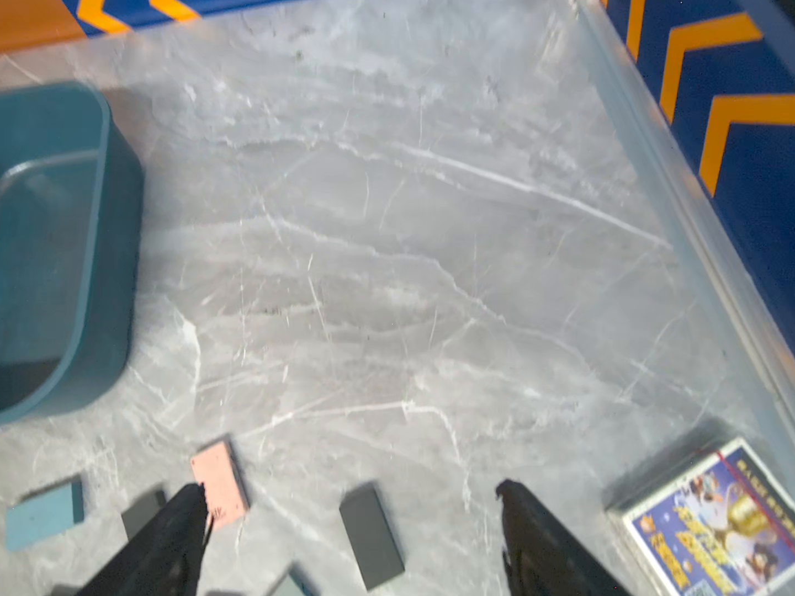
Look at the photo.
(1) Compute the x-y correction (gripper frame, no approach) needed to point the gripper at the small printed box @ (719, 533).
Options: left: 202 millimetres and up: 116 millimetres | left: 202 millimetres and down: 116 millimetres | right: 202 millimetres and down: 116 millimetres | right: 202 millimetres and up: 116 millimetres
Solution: right: 202 millimetres and down: 116 millimetres
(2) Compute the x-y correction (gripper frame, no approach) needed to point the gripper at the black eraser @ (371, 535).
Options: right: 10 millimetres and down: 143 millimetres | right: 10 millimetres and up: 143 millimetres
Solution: right: 10 millimetres and down: 143 millimetres
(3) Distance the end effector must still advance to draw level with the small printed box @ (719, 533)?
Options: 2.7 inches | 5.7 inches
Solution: 2.7 inches
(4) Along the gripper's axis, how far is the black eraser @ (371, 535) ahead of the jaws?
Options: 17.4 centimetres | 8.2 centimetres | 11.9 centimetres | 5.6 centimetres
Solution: 8.2 centimetres
